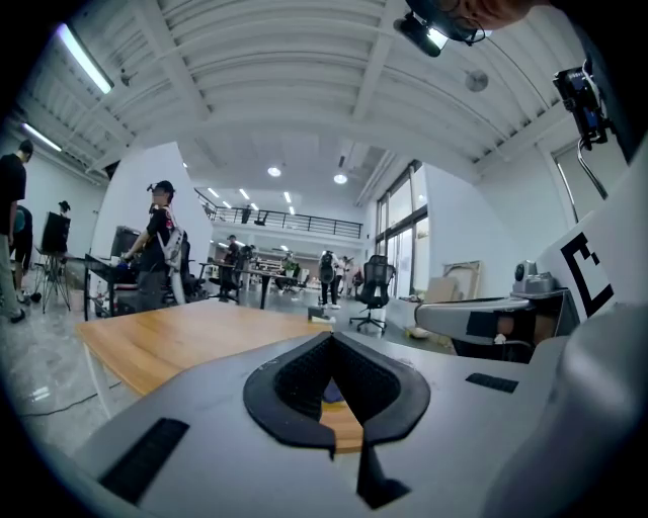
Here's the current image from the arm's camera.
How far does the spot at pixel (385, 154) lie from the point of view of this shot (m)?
4.1 m
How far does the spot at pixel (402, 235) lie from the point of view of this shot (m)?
4.4 m
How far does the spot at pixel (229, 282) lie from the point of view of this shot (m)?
2.5 m
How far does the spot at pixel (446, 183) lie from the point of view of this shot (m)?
2.4 m
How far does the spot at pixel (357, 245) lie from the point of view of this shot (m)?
6.4 m
